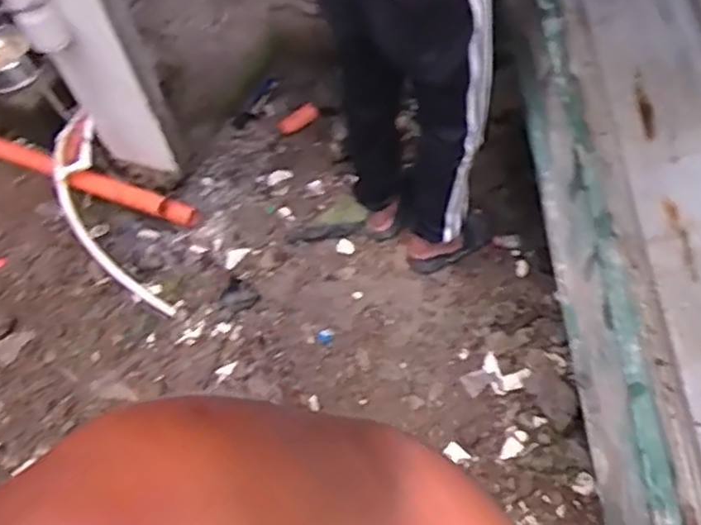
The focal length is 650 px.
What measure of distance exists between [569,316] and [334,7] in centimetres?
66.4

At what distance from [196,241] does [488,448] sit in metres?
0.95

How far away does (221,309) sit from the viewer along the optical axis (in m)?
1.67

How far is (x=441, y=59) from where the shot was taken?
3.506 ft

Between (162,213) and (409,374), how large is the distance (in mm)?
827

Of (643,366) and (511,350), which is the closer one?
(643,366)

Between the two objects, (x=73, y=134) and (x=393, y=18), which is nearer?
(x=393, y=18)

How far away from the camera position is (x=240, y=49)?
2.10 meters

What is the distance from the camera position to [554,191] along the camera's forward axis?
3.692 ft

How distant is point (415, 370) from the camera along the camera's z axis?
1.53 meters

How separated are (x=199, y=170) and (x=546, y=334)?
109.3cm

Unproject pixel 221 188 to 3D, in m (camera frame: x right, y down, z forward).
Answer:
(-0.378, -0.216, 1.922)

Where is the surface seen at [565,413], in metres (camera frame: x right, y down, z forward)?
(0.467, 0.329, 1.414)

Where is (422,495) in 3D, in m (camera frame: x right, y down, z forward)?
(0.048, 0.156, 0.441)

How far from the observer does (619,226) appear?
1324 mm

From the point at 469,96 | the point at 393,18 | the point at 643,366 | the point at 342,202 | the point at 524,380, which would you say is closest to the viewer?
the point at 643,366

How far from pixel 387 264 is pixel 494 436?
0.47m

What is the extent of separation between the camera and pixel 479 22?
1034mm

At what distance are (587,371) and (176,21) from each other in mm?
1420

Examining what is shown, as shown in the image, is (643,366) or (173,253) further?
(173,253)

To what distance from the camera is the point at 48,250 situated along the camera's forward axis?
1857mm

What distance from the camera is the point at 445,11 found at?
98.8 centimetres

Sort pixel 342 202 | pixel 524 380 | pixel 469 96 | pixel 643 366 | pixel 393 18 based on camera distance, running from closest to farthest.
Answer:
pixel 643 366
pixel 393 18
pixel 469 96
pixel 524 380
pixel 342 202
